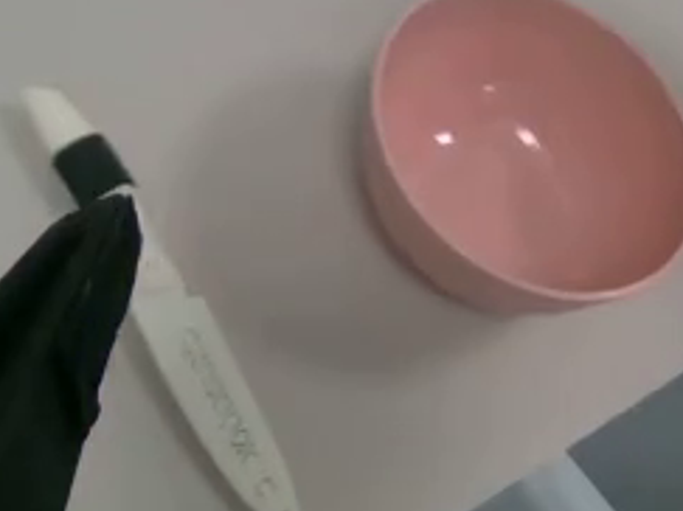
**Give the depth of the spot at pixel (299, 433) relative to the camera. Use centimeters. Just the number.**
39.1

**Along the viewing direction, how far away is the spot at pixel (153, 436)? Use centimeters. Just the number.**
37.8

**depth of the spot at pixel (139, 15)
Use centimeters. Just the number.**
50.8

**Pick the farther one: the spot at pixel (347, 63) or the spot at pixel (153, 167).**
spot at pixel (347, 63)

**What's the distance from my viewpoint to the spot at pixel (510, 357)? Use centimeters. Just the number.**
43.6

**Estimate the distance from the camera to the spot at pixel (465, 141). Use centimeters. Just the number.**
47.9

